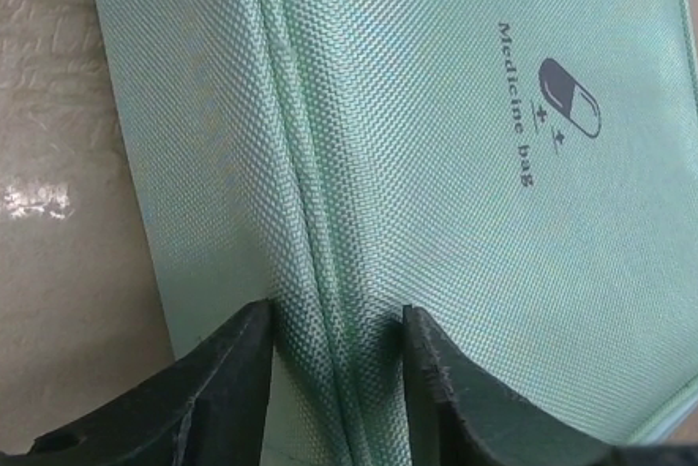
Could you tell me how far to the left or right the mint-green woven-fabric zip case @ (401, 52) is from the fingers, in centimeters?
Right 1.7 centimeters.
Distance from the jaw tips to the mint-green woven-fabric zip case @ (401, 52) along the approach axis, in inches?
2.2 inches.
